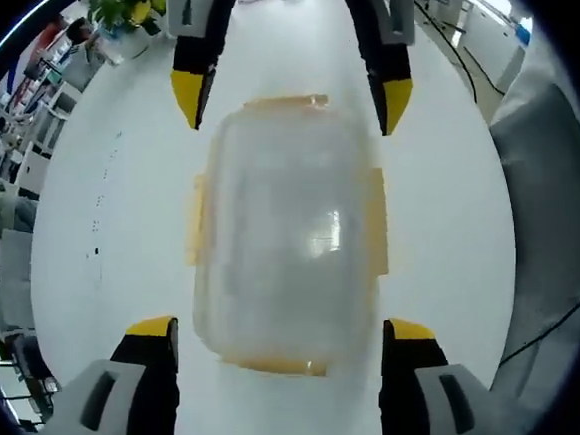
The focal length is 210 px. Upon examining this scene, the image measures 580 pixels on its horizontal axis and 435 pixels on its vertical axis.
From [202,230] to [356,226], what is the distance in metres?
0.147

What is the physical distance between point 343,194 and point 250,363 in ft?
0.596

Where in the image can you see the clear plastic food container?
(286,236)

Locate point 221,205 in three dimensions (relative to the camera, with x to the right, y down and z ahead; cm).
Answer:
(-6.8, -1.2, 20.2)

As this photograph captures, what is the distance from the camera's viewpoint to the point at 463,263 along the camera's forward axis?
15.8 cm

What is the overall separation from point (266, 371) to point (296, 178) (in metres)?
0.188

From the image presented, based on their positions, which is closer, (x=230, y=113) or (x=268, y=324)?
(x=268, y=324)

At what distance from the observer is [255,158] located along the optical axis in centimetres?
21.2

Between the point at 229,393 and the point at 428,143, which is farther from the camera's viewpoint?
the point at 428,143

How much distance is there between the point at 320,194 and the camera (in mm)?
192

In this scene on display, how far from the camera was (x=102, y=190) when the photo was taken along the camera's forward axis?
247 mm

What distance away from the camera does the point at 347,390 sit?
146 mm

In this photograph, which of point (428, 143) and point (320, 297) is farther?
point (428, 143)

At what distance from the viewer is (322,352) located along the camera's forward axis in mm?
159

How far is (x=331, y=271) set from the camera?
0.571ft

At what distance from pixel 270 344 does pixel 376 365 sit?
0.336 feet

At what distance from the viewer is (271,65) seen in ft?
0.815

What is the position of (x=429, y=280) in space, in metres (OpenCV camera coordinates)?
(0.131, 0.058, 0.161)
